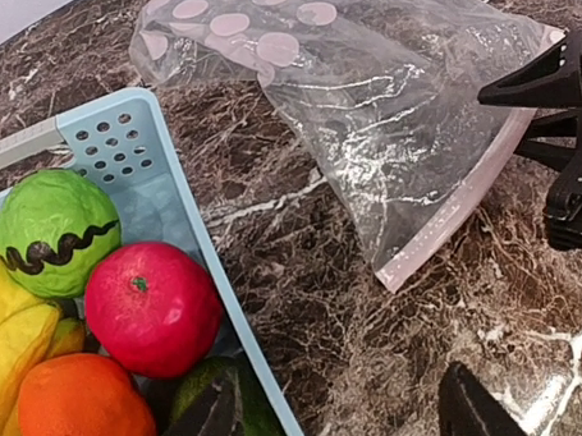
With the gripper not moving, is it right or left that the glossy round orange at (82, 411) must go in the image to align with it?
a. left
b. right
b.
Taking the food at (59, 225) as the starting point, is the glossy round orange at (82, 411) up or down in the frame?
a. up
b. down
b.
The gripper should back off from the light blue basket at (117, 138); which way should it move sideways?
a. right
b. left
a.
The food is the goal: which vertical direction on screen gets the light blue basket at (117, 138) there?
a. up
b. down
b.
Thinking about the glossy round orange at (82, 411), would the light blue basket at (117, 138) need to go farther away from the camera or closer to the camera to end up in the same spot?
a. farther
b. closer
b.
